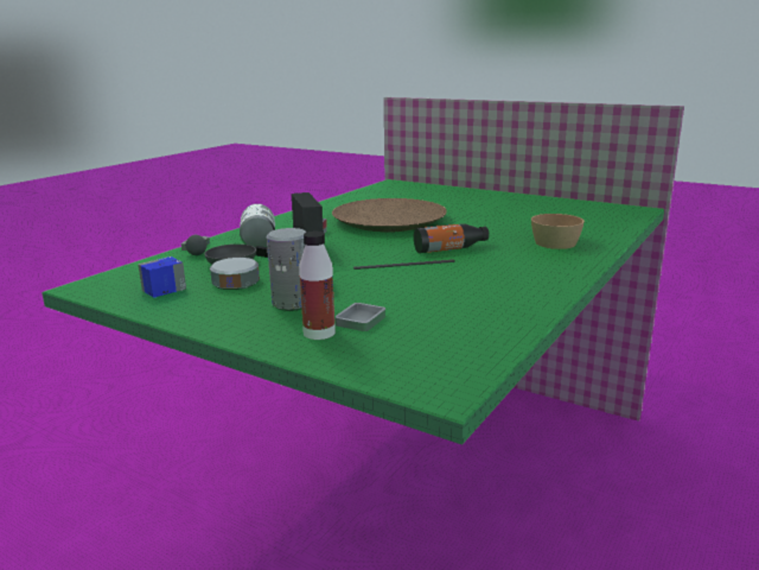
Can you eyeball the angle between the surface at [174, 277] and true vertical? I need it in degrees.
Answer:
About 0 deg.
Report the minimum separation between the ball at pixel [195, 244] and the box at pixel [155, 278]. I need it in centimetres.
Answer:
About 14.4 centimetres.
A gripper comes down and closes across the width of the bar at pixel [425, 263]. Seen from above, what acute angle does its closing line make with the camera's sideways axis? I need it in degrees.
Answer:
About 80 deg.
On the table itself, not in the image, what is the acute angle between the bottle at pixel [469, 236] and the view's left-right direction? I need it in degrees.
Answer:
About 18 deg.
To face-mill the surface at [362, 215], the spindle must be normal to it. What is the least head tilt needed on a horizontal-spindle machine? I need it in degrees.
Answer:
About 88 deg.
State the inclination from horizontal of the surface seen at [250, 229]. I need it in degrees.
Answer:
About 90 deg.
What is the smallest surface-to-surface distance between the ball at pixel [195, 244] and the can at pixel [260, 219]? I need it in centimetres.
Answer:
About 6.9 centimetres.
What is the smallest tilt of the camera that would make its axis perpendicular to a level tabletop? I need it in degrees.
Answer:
About 70 deg.
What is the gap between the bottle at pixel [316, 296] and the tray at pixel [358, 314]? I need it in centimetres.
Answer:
About 1.0 centimetres.
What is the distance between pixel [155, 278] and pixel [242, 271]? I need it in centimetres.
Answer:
About 14.5 centimetres.
